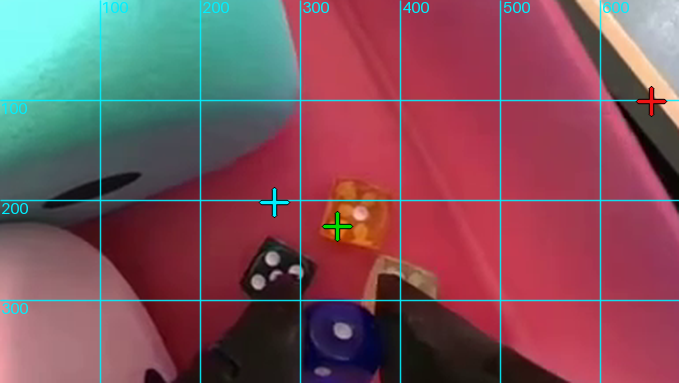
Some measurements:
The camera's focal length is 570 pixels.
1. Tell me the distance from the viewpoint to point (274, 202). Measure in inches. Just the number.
5.3
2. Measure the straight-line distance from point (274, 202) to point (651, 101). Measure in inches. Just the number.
3.4
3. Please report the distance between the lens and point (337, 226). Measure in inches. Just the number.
5.3
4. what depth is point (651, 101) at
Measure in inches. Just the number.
5.1
